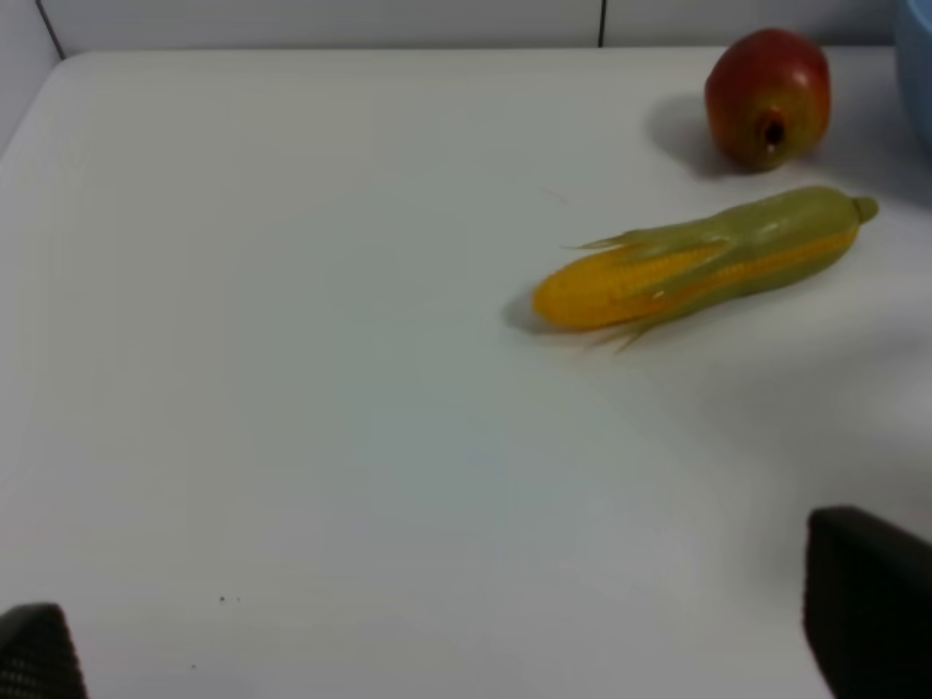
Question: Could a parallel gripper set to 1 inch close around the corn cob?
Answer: Nope

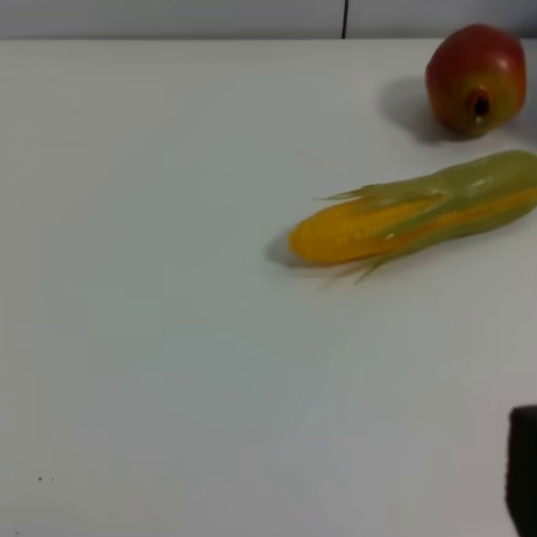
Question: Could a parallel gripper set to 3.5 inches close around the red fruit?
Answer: Yep

